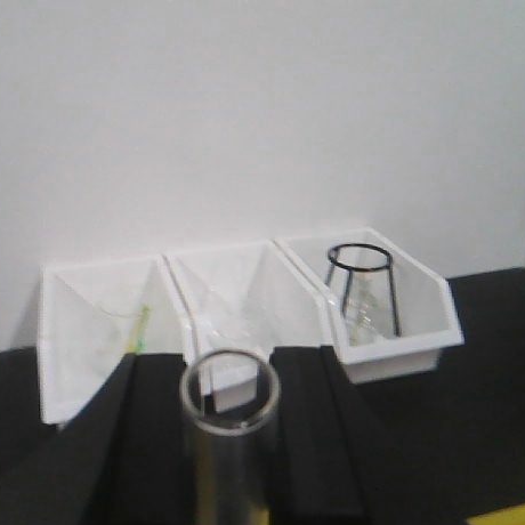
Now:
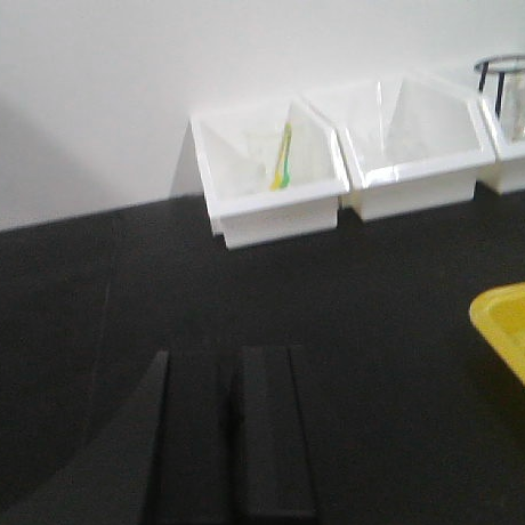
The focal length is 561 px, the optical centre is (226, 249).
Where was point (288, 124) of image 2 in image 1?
[147, 286]
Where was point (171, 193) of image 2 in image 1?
[11, 345]
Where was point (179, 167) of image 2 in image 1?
[24, 319]
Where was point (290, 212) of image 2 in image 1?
hidden
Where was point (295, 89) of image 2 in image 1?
[156, 248]
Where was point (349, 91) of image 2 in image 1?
[211, 255]
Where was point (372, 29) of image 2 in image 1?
[235, 199]
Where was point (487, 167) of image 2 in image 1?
hidden
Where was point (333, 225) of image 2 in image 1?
hidden
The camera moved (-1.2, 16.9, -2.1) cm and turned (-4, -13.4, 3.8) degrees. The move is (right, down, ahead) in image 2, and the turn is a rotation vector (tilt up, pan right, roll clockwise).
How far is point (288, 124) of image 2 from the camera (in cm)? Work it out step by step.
Match in image 1: (147, 286)
Lens distortion: small
With the camera's turn undone = (147, 286) rotated by (4, 13.4, -3.8) degrees = (280, 247)
Shift in y = 247 - 124 = 123 px
Pixels from centre = 247 - 249 = -2 px
Depth = (focal length · move down - pixels from centre · move ahead) / shift = (561 · 16.9 - (-2) · (-2.1)) / 123 = (9480.9 - 4.2) / 123 = 9476.7 / 123 = 77.0 cm
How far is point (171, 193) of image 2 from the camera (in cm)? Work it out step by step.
Match in image 1: (11, 345)
Lens distortion: small
With the camera's turn undone = (11, 345) rotated by (4, 13.4, -3.8) degrees = (158, 310)
Shift in y = 310 - 193 = 117 px
Pixels from centre = 310 - 249 = 61 px
Depth = (focal length · move down - pixels from centre · move ahead) / shift = (561 · 16.9 - 61 · (-2.1)) / 117 = (9480.9 - (-128.1)) / 117 = 9609 / 117 = 82.1 cm
